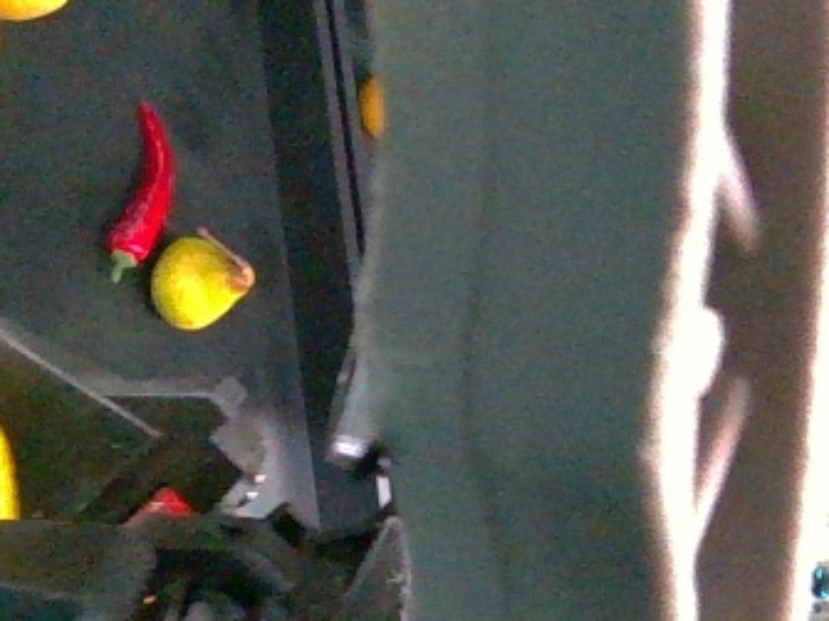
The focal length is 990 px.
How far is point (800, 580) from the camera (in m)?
0.053
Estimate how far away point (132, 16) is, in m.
0.797
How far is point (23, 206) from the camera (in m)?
0.654
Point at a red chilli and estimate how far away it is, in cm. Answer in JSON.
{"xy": [149, 196], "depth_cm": 74.5}
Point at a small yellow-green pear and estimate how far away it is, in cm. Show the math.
Location: (196, 275)
Endpoints: (160, 316), (227, 250)
Size in pixels = √((227 - 160)² + (316 - 250)²) = 94 px
Real size ≈ 7.2 cm
Depth = focal length × real size / size in pixels = 990 × 7.2 / 94 = 75.8 cm
